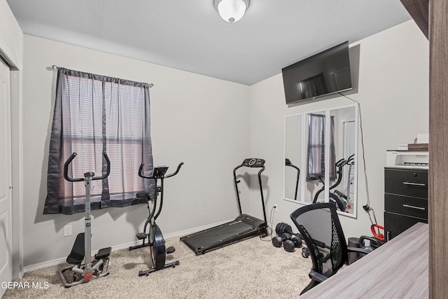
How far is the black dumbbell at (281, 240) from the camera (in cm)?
310.5
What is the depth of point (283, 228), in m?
3.357
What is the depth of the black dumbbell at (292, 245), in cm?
298.8
